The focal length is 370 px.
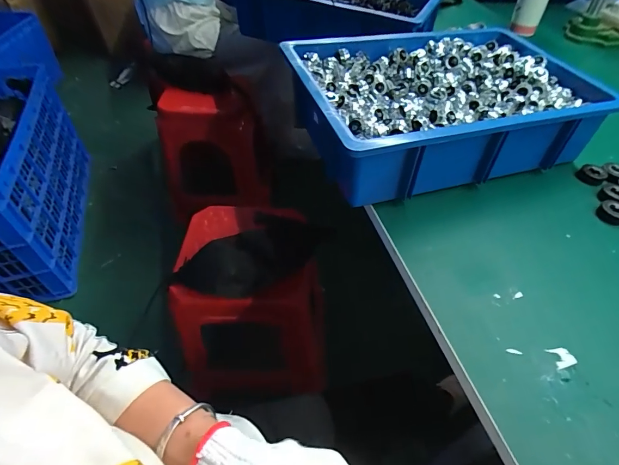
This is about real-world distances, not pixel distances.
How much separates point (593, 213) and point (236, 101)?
128.2 cm

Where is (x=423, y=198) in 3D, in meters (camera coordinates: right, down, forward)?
(0.166, -0.050, 0.519)

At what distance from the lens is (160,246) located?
1.709m

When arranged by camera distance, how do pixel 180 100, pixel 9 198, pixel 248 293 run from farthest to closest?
pixel 180 100
pixel 9 198
pixel 248 293

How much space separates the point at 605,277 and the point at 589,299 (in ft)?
0.164

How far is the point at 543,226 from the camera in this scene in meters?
0.491

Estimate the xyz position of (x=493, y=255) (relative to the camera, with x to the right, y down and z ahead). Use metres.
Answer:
(0.234, 0.030, 0.444)

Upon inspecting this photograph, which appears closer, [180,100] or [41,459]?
[41,459]

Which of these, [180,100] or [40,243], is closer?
[40,243]

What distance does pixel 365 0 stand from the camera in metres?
0.929

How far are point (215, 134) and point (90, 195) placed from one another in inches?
35.98

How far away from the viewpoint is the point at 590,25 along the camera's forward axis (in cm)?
109.6

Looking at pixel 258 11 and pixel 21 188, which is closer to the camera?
pixel 258 11

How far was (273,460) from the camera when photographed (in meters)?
0.260

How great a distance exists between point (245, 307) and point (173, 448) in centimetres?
46.9

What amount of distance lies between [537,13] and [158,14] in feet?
4.703

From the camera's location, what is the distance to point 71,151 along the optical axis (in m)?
1.868

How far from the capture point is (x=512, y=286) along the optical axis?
41.6 cm

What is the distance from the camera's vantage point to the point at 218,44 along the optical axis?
5.229 ft

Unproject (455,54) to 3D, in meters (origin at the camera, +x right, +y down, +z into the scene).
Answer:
(0.265, -0.321, 0.643)

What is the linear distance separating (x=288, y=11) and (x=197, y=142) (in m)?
0.632

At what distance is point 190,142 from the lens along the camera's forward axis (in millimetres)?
1360

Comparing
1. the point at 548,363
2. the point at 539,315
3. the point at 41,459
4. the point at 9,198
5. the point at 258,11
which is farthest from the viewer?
the point at 9,198
